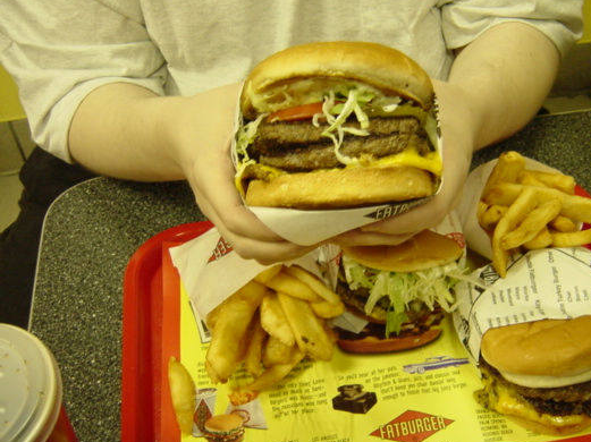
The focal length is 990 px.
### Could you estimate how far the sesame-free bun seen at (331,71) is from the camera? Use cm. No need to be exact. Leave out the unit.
56

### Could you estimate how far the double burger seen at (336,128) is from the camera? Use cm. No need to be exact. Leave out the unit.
57

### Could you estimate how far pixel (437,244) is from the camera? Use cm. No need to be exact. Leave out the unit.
69

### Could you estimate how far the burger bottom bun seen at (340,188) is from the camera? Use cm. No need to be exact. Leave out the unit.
56

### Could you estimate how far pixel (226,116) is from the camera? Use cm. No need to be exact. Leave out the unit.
66

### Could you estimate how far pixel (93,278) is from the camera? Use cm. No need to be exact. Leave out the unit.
77

